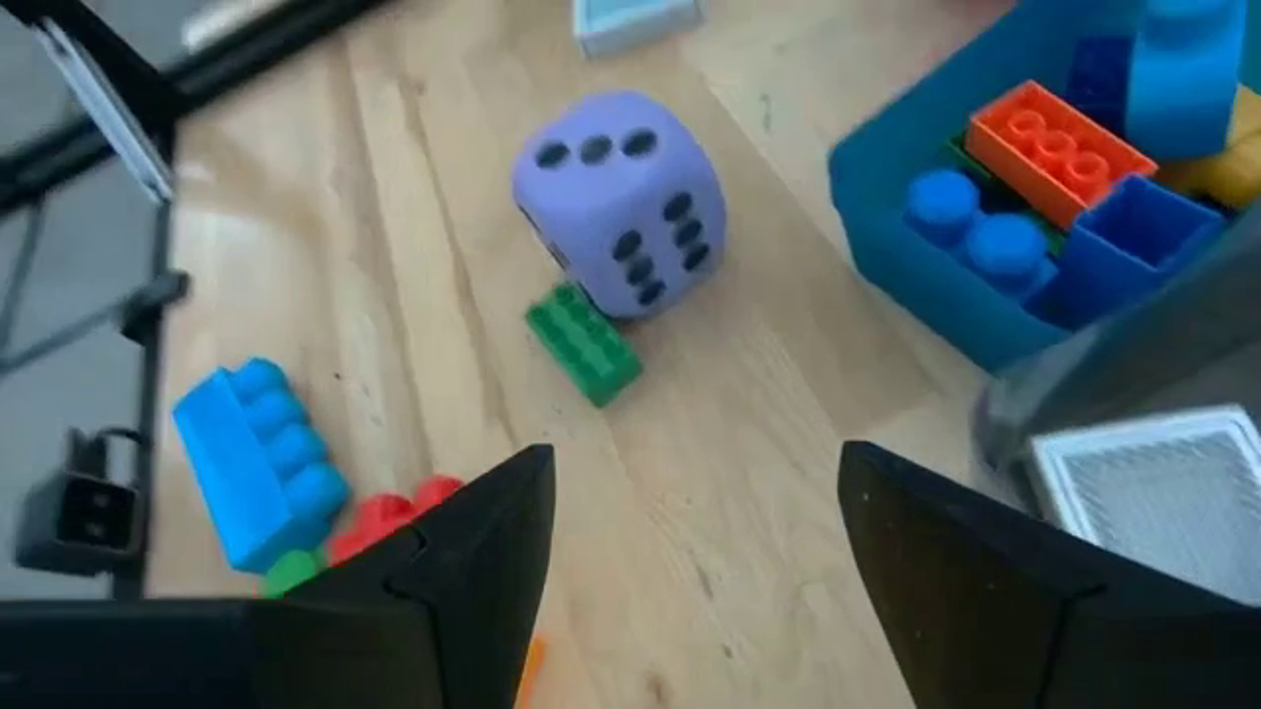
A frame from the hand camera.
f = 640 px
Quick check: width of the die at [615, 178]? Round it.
0.08 meters, roughly.

